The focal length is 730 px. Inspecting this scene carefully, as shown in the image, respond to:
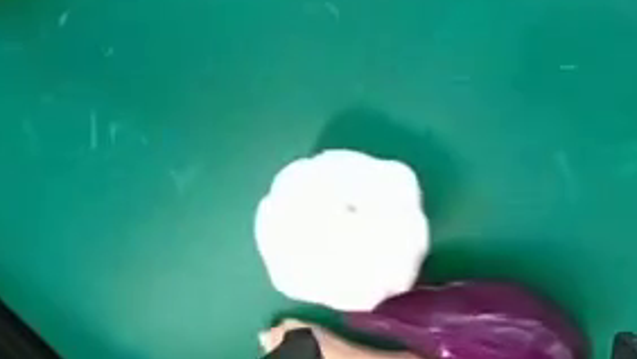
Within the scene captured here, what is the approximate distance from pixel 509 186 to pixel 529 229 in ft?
0.038

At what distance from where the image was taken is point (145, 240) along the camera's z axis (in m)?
0.198

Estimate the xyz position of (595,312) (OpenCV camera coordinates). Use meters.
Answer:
(0.067, 0.032, 0.168)

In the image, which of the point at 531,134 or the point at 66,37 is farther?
the point at 66,37

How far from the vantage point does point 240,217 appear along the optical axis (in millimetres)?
187

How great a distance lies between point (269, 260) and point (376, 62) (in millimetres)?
50

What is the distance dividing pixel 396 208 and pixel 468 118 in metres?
0.027

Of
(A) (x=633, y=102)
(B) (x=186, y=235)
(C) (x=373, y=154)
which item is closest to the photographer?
(A) (x=633, y=102)

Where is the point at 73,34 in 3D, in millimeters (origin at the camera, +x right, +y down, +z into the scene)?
(-57, -34, 184)

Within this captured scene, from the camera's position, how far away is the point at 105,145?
192 millimetres

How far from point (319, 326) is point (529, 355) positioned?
0.183ft

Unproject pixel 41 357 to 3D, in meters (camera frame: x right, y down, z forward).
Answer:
(-0.079, 0.052, 0.217)

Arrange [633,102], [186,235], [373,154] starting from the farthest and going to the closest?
[186,235] → [373,154] → [633,102]

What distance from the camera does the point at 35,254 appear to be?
0.691 ft

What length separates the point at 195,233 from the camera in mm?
193

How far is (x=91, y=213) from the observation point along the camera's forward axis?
20.0cm

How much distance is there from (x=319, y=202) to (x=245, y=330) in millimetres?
62

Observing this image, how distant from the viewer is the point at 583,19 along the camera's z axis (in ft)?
0.485

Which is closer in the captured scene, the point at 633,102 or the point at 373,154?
the point at 633,102

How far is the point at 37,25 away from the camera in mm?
186

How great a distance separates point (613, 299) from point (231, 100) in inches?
4.01

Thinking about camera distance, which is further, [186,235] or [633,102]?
[186,235]

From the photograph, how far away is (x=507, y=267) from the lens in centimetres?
17.1
